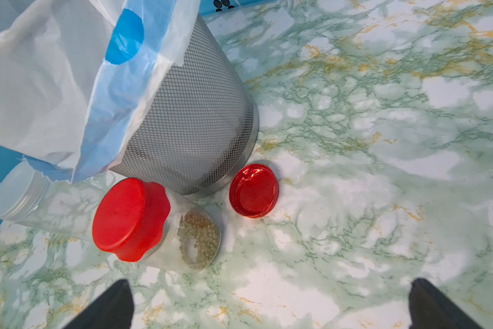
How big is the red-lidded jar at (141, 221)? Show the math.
Physical span ≈ 13.5 cm
Endpoints: (96, 212), (220, 239)
Apparent span = √((220 - 96)² + (239 - 212)²) = 127 px
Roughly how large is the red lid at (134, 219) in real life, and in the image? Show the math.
Physical span ≈ 6.9 cm
Endpoints: (97, 209), (163, 228)
Apparent span = √((163 - 97)² + (228 - 209)²) = 69 px
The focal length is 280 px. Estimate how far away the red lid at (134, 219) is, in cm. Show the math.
Distance from the camera = focal length · physical span / apparent span = 280 · 6.9 / 69 = 28.0 cm
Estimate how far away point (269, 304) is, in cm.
29.5
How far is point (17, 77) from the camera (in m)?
0.18
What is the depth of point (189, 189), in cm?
37.8
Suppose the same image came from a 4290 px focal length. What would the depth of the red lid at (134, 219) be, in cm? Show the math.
Distance from the camera = focal length · physical span / apparent span = 4290 · 6.9 / 69 = 429.0 cm
